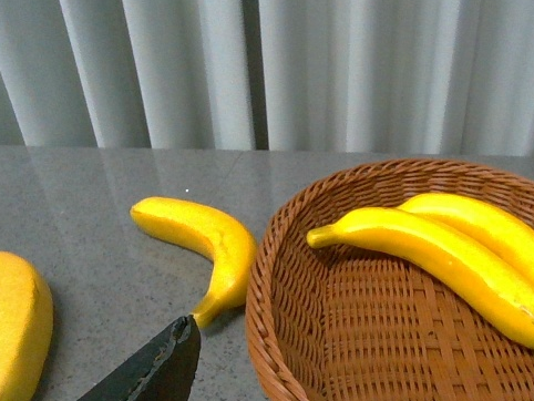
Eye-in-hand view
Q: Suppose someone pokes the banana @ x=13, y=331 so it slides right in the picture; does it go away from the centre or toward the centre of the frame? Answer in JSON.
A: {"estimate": "toward the centre"}
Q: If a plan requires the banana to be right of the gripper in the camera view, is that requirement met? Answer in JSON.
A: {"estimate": "no"}
